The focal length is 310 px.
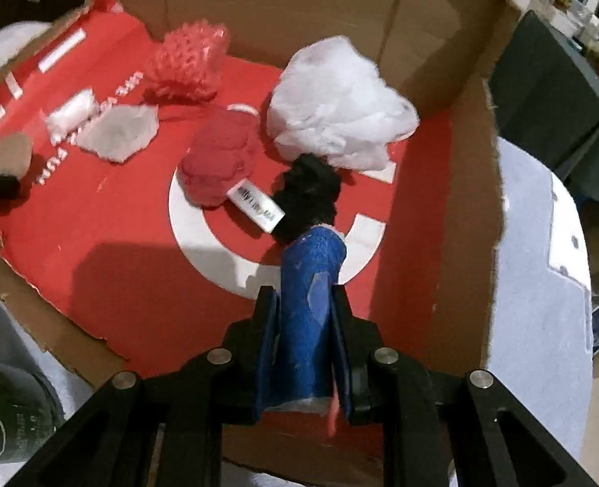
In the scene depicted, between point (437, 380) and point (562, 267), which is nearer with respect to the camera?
point (437, 380)

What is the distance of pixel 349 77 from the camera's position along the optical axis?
15.8 cm

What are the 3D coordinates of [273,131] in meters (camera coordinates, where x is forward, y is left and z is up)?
(0.190, 0.017, 0.071)

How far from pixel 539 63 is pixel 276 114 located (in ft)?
3.018

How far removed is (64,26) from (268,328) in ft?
1.016

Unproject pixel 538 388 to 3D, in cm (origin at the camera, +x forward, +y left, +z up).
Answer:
(15.5, -16.5, -10.6)

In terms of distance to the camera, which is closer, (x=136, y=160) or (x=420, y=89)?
(x=136, y=160)

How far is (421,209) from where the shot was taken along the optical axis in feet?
0.611

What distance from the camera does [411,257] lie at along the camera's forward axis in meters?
0.172

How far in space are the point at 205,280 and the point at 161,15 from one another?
261 mm

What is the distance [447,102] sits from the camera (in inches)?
8.49

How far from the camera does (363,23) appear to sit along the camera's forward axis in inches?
7.35

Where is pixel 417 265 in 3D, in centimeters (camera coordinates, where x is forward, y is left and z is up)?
(16.6, -6.5, -1.3)

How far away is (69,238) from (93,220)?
0.020 metres

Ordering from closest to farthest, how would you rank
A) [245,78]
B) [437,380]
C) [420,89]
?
1. [437,380]
2. [420,89]
3. [245,78]

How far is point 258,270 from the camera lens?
168mm

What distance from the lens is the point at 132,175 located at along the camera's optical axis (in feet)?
0.595

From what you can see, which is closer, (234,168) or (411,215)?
(234,168)

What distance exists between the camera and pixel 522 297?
0.603 ft

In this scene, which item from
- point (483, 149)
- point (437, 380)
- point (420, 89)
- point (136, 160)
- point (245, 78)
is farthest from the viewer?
point (245, 78)

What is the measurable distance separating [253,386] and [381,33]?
0.235m

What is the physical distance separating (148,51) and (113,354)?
0.282 meters

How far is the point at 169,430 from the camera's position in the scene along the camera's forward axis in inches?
2.09
